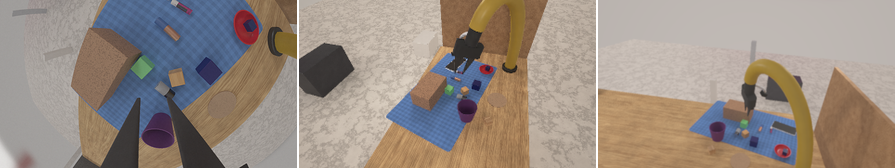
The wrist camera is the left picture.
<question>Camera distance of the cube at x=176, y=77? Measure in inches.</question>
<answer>That's 9 inches.</answer>
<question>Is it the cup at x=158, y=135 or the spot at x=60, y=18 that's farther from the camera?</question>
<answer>Farther: the spot at x=60, y=18</answer>
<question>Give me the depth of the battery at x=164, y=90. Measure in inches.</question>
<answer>Around 10 inches.</answer>
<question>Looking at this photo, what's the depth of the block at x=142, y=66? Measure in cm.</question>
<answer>Maybe 23 centimeters.</answer>
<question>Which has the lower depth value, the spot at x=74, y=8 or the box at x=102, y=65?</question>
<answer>The box at x=102, y=65 is in front.</answer>
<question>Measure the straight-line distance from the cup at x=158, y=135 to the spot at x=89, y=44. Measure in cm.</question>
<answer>Approximately 31 centimeters.</answer>
